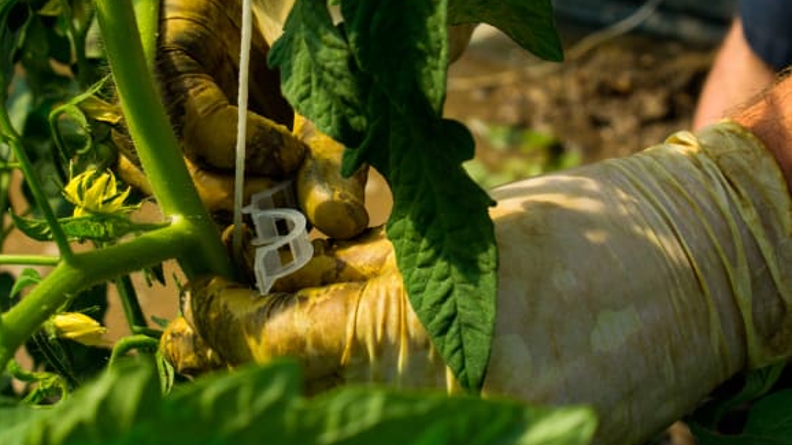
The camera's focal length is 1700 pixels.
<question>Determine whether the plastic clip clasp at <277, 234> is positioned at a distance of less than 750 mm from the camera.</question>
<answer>Yes</answer>
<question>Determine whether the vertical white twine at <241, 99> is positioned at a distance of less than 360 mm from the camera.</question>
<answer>No</answer>
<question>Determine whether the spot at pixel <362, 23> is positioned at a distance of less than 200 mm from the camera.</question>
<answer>No</answer>
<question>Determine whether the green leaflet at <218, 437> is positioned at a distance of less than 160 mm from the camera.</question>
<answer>No</answer>
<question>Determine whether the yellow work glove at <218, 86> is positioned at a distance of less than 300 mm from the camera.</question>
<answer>No</answer>
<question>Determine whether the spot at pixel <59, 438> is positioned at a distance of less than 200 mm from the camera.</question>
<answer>No</answer>
